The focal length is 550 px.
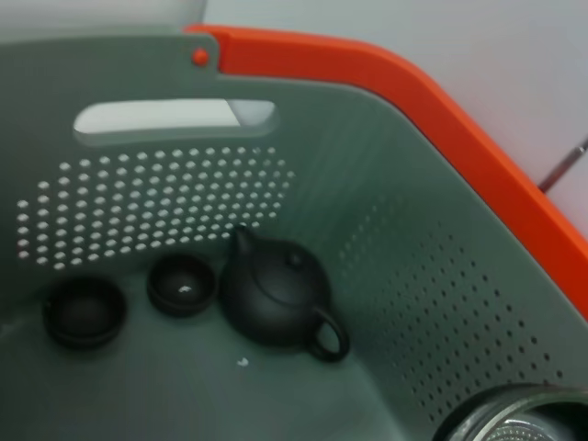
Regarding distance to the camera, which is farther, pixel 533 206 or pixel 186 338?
pixel 186 338

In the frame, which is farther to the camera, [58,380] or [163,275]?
[163,275]

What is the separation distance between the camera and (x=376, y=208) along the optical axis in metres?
0.363

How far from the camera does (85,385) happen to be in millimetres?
323

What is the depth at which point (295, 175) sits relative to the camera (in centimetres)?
36.9

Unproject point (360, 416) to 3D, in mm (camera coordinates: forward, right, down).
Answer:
(372, 40, 128)

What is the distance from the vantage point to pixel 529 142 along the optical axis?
0.292 m

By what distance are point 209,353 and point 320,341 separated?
0.263 ft

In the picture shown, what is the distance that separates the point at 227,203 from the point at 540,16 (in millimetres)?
209

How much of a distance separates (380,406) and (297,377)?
6.2 cm

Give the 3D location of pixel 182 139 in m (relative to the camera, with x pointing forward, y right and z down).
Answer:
(0.307, -0.065, -0.046)

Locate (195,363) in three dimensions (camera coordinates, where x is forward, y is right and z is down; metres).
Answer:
(0.355, -0.066, 0.089)

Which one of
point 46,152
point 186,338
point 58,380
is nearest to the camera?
point 46,152

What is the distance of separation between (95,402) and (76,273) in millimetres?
80

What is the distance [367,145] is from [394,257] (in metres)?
0.074

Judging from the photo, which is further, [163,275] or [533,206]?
[163,275]

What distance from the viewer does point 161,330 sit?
362mm

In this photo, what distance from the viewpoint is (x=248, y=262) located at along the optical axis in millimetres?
371

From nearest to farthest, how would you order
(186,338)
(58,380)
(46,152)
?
(46,152) → (58,380) → (186,338)

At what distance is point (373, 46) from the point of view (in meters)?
0.319

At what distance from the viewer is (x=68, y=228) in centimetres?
31.6

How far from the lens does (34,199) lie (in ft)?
0.949

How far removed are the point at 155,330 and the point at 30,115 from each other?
0.163 m
